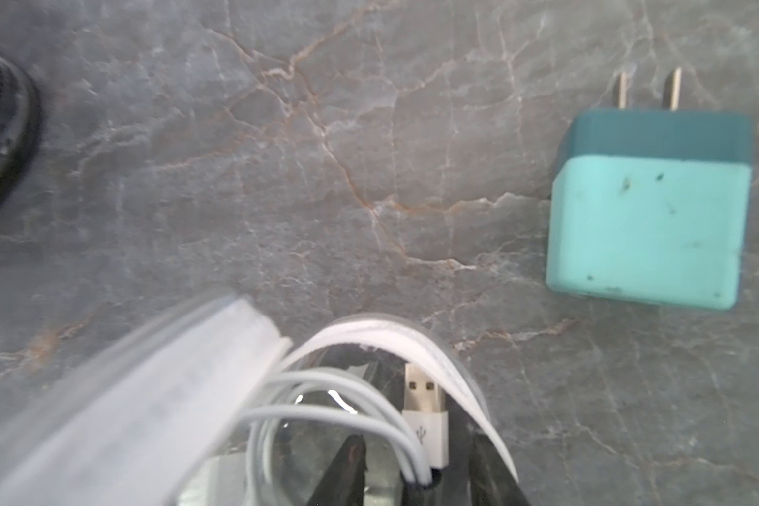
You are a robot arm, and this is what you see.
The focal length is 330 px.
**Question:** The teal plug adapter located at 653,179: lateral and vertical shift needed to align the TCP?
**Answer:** right: 5.7 cm, up: 7.0 cm

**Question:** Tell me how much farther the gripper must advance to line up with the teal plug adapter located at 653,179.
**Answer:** 1.8 cm

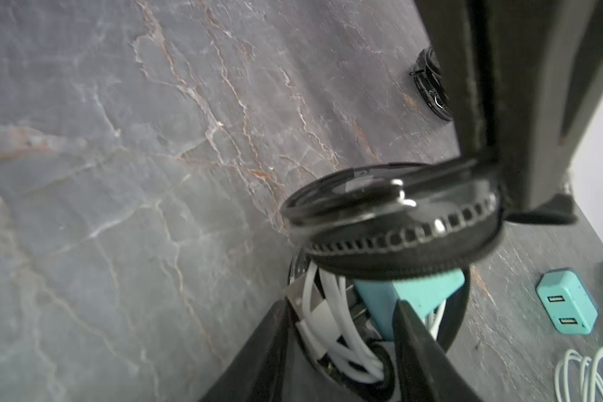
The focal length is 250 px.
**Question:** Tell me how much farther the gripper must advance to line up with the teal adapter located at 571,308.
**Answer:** 8.4 cm

